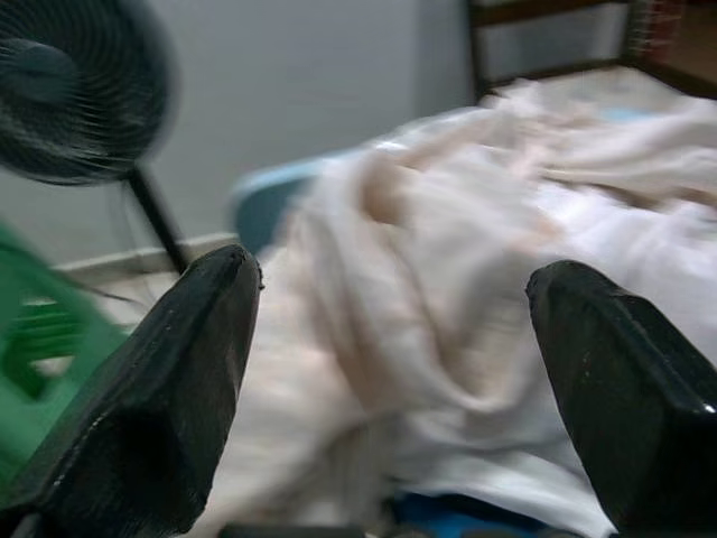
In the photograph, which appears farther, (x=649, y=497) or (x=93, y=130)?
(x=93, y=130)

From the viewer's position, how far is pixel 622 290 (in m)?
0.079

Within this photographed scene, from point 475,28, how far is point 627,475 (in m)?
1.000

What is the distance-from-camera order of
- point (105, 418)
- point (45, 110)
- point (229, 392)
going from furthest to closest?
point (45, 110) > point (229, 392) > point (105, 418)

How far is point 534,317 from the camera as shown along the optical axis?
103mm

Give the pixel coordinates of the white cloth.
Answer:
(448, 304)

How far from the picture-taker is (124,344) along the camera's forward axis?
2.60 inches

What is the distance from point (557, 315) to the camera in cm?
9.1

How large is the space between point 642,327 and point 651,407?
12 millimetres

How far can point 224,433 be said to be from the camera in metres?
0.080

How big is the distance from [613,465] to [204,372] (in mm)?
66

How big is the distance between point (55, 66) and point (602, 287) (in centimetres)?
57.5

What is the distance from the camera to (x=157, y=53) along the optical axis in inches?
19.33

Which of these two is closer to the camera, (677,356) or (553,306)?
(677,356)

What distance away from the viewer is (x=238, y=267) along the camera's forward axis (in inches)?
3.55

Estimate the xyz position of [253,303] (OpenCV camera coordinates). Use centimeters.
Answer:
(-2.3, 0.8, 9.9)

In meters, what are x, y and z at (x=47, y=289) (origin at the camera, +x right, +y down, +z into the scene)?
(-0.600, 0.047, 0.859)

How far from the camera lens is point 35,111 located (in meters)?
0.487
